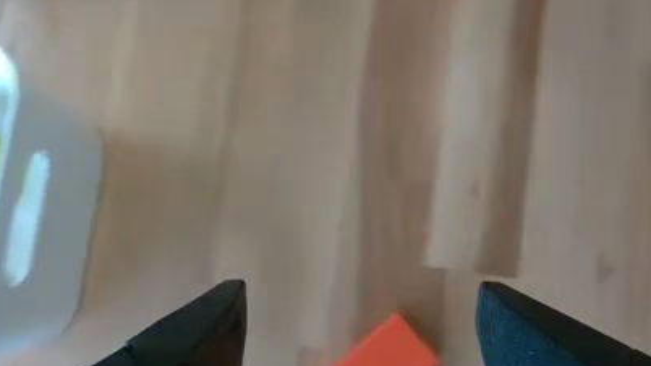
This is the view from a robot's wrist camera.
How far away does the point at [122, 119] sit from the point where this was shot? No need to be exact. around 30 centimeters
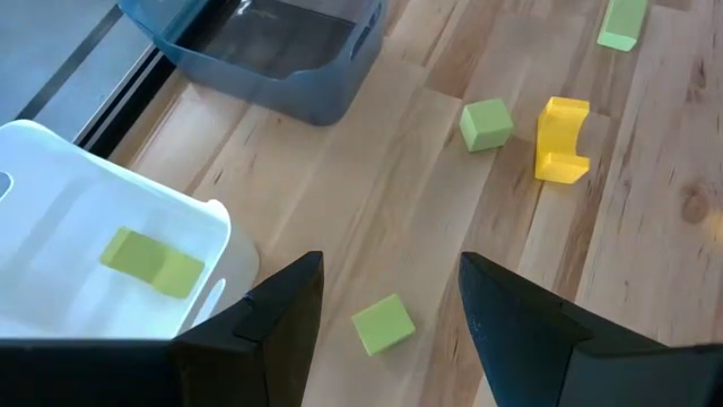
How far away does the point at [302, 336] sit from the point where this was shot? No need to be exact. around 8 centimeters
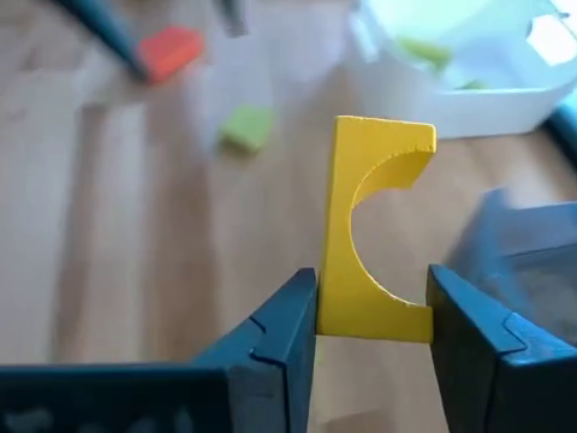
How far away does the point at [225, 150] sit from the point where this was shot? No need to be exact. around 30 centimeters
